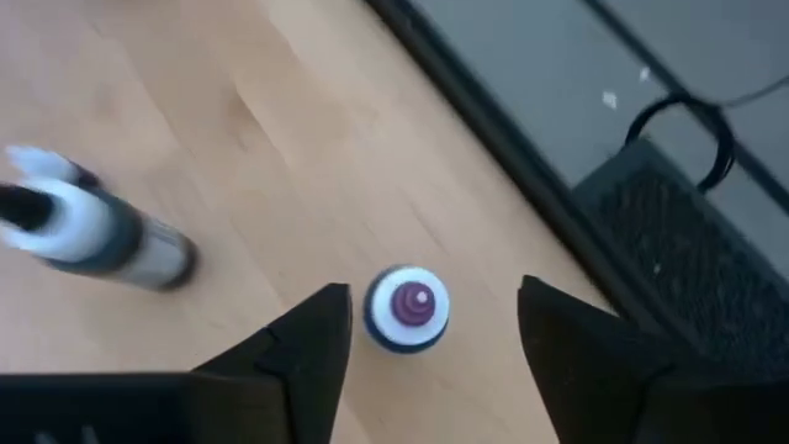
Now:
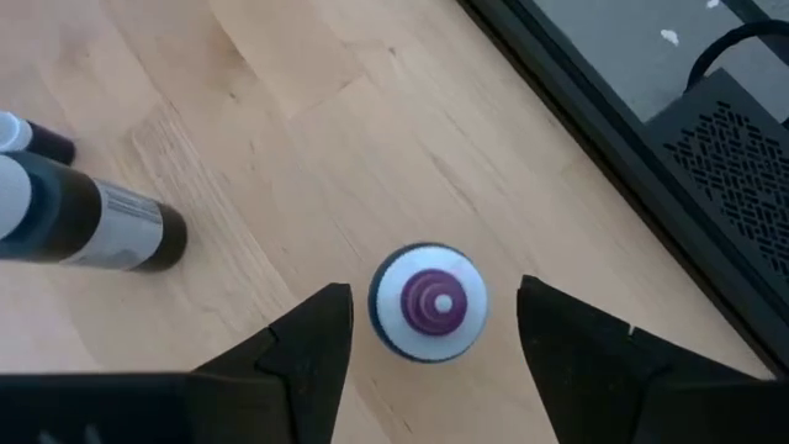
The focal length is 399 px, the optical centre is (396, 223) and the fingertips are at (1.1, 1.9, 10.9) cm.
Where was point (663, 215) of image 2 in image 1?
[586, 251]
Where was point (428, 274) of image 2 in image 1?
[409, 285]
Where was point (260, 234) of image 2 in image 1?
[261, 260]
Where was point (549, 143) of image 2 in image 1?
[498, 197]
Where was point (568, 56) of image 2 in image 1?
[518, 134]
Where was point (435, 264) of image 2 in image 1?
[414, 278]
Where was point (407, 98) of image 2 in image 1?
[391, 156]
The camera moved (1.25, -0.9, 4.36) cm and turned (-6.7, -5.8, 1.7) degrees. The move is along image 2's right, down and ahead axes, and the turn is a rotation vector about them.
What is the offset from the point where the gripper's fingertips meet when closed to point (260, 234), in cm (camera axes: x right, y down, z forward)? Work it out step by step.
Match in image 1: (261, 260)
Lens distortion: small
Corrected for the turn = (261, 260) rotated by (6.7, 5.8, -1.7) degrees = (306, 216)
Parallax in x = 306 - 260 = 46 px
Pixels from centre = 306 - 396 = -90 px
Depth = (focal length * move right - pixels from centre * move ahead) / parallax = (399 * 1.25 - (-90) * 4.36) / 46 = (498.75 - (-392.4)) / 46 = 891.15 / 46 = 19.4 cm
Right of the camera = (x - centre x) * depth / focal length = (260 - 396) * 19.4 / 399 = -6.6 cm
Down from the camera = (y - centre y) * depth / focal length = (234 - 223) * 19.4 / 399 = 0.5 cm
From the fingertips = (right, down, depth) - fingertips = (-6.6, 0.5, 19.4) - (1.1, 1.9, 10.9) = (-7.7, -1.4, 8.5) cm
Is that point where the fingertips would close? no
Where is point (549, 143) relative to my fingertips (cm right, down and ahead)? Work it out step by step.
Match in image 1: (498, 197)
Lens distortion: small
Corrected for the turn = (498, 197) rotated by (6.7, 5.8, -1.7) degrees = (543, 144)
Parallax in x = 543 - 549 = -6 px, too small to triangulate
Depth by eye: about 19.8 cm
Right of the camera = (x - centre x) * depth / focal length = (549 - 396) * 19.8 / 399 = 7.6 cm
Down from the camera = (y - centre y) * depth / focal length = (143 - 223) * 19.8 / 399 = -4.0 cm
From the fingertips = (right, down, depth) - fingertips = (7.6, -4.0, 19.8) - (1.1, 1.9, 10.9) = (6.5, -5.9, 8.9) cm
Is that point where the fingertips would close? no
